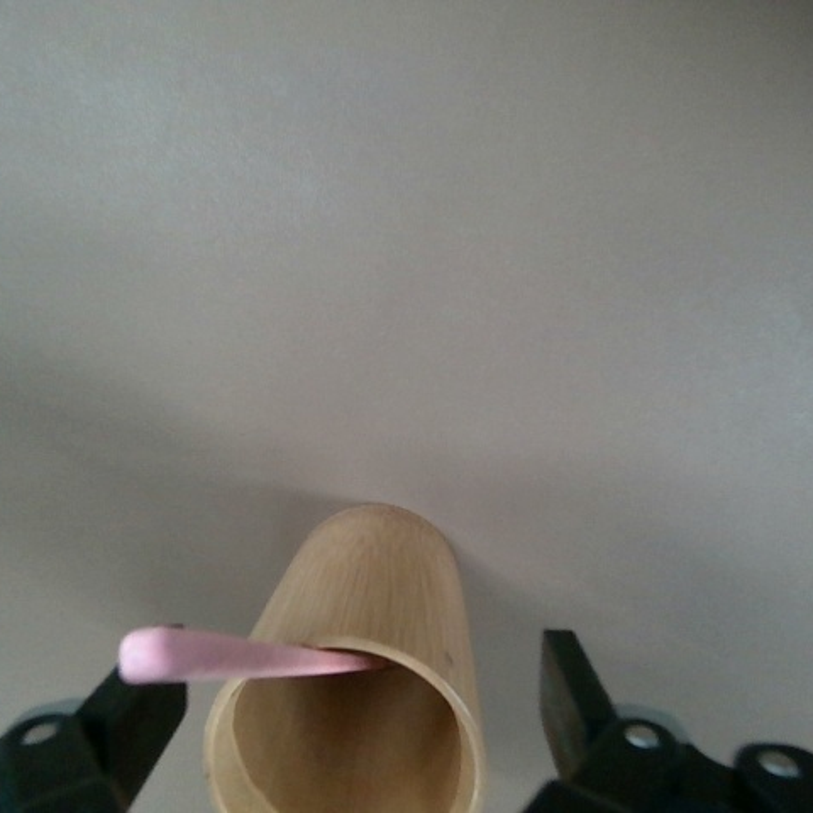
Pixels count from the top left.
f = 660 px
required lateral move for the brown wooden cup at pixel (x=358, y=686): Left.
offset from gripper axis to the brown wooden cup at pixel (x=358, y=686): 12 millimetres to the left and 74 millimetres down.
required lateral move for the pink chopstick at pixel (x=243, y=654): Left.
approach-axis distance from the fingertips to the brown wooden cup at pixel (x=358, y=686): 112 millimetres.
